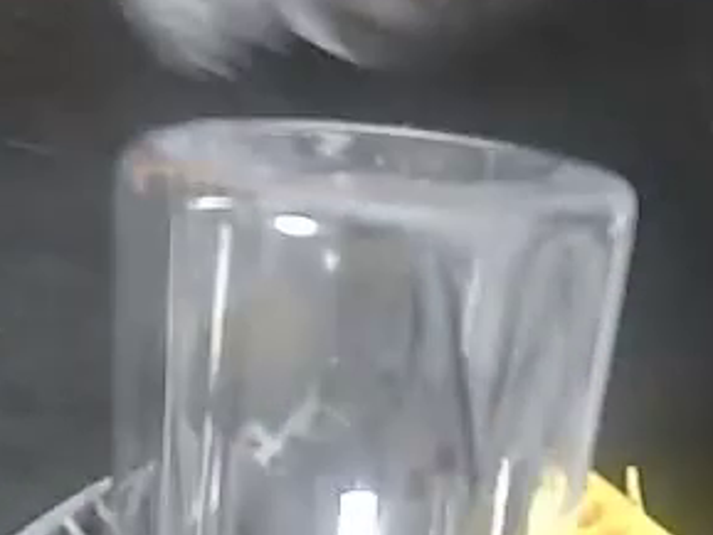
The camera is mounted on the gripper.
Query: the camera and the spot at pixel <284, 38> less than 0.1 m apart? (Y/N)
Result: N
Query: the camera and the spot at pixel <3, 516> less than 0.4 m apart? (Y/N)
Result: Y
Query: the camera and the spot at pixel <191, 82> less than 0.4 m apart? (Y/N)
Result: Y
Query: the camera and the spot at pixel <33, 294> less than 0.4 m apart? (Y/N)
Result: Y
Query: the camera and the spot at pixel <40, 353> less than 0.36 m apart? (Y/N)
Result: Y
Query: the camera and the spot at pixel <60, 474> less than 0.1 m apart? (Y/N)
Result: N
